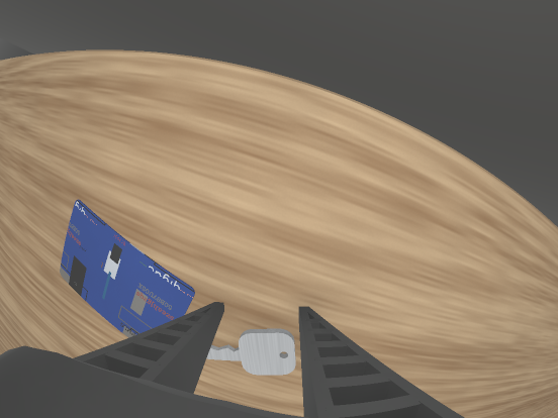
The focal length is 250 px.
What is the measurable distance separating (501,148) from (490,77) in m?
0.18

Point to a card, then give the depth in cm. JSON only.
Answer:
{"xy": [119, 277], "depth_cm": 10.4}

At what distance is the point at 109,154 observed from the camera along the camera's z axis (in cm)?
10.1

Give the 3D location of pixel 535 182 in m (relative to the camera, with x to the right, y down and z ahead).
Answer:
(0.489, -0.057, 0.285)

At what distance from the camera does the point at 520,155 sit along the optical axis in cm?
25.4

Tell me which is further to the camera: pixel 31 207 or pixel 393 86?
pixel 393 86

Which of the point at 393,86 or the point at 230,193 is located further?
the point at 393,86

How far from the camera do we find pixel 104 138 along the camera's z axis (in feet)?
0.33

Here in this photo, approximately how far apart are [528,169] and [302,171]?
0.46m

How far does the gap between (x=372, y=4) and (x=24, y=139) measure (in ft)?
1.01

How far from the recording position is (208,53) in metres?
0.37

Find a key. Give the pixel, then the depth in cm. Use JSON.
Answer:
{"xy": [261, 351], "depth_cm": 9.9}

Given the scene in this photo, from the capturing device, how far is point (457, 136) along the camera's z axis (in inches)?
13.01

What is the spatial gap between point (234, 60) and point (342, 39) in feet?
0.72

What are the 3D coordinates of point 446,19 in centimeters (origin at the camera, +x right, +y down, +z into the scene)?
(14.4, -16.8, 13.4)

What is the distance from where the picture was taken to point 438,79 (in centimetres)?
22.4

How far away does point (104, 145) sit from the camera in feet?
0.33

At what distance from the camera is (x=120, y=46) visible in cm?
38.5
